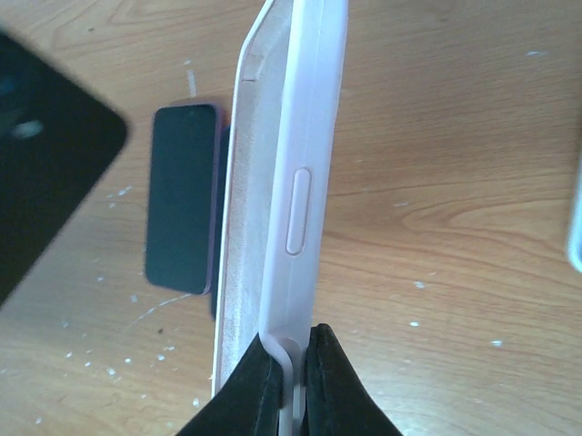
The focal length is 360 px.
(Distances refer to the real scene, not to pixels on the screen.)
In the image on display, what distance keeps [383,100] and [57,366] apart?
397 mm

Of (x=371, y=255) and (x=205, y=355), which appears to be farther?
(x=205, y=355)

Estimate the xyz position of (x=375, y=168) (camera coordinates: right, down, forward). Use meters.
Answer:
(0.052, -0.029, 0.219)

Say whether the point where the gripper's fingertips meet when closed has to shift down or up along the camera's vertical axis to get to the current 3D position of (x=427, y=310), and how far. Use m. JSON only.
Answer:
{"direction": "down", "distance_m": 0.021}

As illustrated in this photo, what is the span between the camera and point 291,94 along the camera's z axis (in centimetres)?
6.3

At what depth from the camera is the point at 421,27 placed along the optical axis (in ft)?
0.687

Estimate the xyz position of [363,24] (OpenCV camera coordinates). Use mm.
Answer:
(46, -122, 225)

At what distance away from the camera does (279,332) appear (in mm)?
69

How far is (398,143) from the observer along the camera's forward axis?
21.4 cm

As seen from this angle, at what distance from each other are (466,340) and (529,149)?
0.107 meters

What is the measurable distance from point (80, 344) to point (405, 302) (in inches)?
12.34

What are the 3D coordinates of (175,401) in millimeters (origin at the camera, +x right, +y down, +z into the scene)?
(-93, 151, 287)

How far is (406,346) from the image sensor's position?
0.683ft

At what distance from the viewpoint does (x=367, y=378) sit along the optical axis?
21.8 cm

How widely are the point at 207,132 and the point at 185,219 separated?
6.9cm

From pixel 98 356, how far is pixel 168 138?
216mm

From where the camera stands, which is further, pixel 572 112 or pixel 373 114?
pixel 373 114

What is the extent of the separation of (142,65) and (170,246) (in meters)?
0.166

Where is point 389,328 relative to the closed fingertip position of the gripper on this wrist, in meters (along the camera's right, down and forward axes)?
(0.058, 0.035, 0.117)

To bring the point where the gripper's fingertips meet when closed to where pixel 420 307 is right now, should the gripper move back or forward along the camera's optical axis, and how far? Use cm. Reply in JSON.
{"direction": "forward", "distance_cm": 11.0}

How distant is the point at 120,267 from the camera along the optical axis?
0.321 m

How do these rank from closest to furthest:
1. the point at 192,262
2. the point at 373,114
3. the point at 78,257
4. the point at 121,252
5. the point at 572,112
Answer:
1. the point at 572,112
2. the point at 373,114
3. the point at 192,262
4. the point at 121,252
5. the point at 78,257

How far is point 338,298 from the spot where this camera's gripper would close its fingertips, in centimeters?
13.7

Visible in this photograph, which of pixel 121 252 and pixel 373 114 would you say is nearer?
pixel 373 114

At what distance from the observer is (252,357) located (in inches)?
2.83

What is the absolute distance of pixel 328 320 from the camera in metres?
0.230

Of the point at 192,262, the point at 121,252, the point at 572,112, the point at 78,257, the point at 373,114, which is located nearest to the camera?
the point at 572,112
